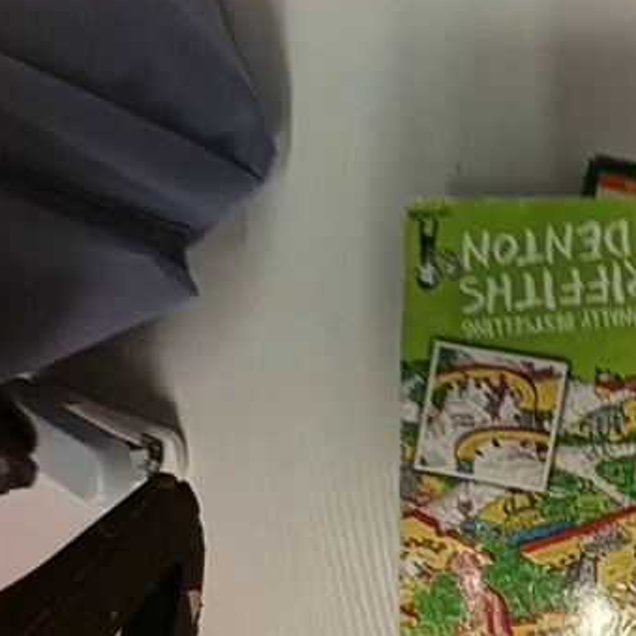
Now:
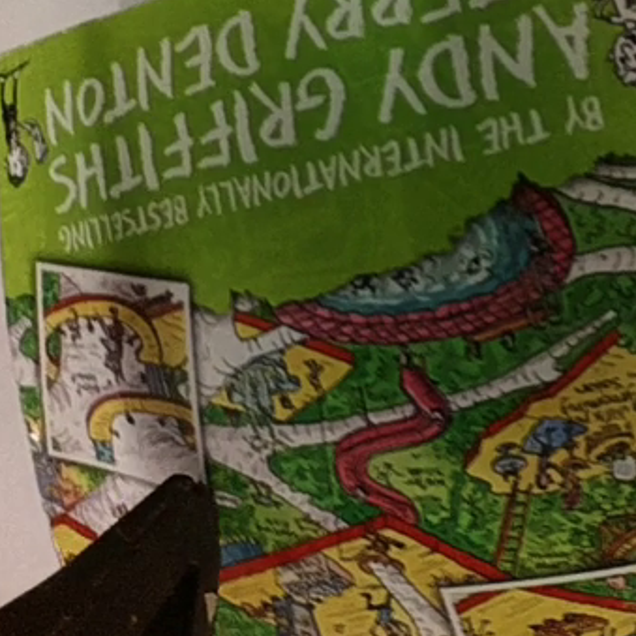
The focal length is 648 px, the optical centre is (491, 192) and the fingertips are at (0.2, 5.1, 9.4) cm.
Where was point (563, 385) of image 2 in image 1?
out of view
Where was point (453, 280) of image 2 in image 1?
out of view
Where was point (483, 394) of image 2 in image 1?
out of view
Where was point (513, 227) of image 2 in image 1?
out of view
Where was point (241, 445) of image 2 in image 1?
[581, 457]
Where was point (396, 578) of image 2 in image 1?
out of view
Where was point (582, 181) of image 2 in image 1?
out of view
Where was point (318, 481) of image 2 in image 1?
[625, 476]
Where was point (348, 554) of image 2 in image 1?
[632, 521]
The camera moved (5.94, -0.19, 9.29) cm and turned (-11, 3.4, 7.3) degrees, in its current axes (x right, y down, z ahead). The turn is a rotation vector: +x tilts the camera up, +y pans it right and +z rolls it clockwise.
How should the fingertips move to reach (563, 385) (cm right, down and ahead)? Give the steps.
Same point in image 1: out of view, so can't triangulate
Estimated depth ≈ 8.5 cm
Right of the camera = (x - centre x) * depth / focal length = (563 - 491) * 8.5 / 648 = 0.9 cm
Down from the camera = (y - centre y) * depth / focal length = (385 - 192) * 8.5 / 648 = 2.5 cm
From the fingertips = (right, down, depth) - fingertips = (0.9, 2.5, 8.5) - (0.2, 5.1, 9.4) = (0.7, -2.6, -0.9) cm
Would closing now pinch that exact spot? no
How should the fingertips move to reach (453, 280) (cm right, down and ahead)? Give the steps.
Same point in image 1: out of view, so can't triangulate
Estimated depth ≈ 8.6 cm
Right of the camera = (x - centre x) * depth / focal length = (453 - 491) * 8.6 / 648 = -0.5 cm
Down from the camera = (y - centre y) * depth / focal length = (280 - 192) * 8.6 / 648 = 1.2 cm
From the fingertips = (right, down, depth) - fingertips = (-0.5, 1.2, 8.6) - (0.2, 5.1, 9.4) = (-0.7, -3.9, -0.8) cm
Would closing now pinch that exact spot? no
